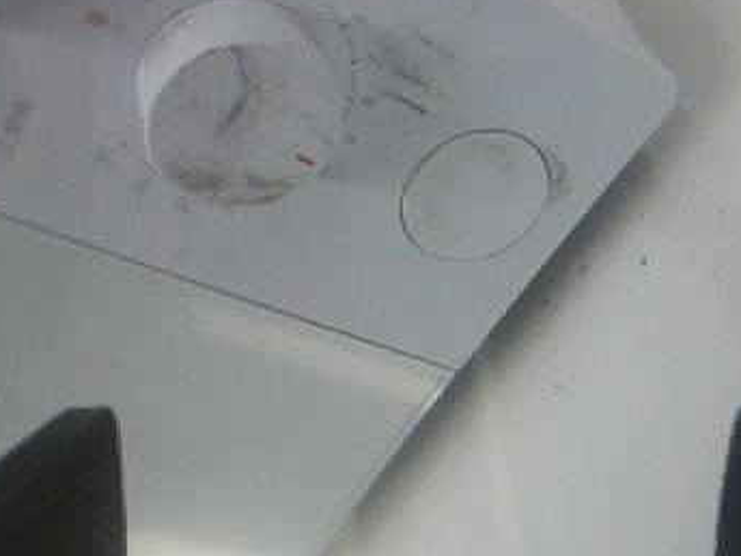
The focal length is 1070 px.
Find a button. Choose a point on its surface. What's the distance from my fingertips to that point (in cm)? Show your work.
Where the fingertips would meet: at (422, 486), depth ≈ 12.0 cm
Button: at (477, 195), depth ≈ 24.4 cm
Ahead = object depth - fingertip depth = 24.4 - 12.0 = 12.4 cm
Right of the fingertips ≈ 1.3 cm
Down from the fingertips ≈ -3.4 cm
Distance = √(ahead² + right² + down²) = √(12.4² + 1.3² + (-3.4)²) = 12.9 cm
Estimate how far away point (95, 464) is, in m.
0.110
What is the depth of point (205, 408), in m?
0.260
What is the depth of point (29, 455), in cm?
10.2
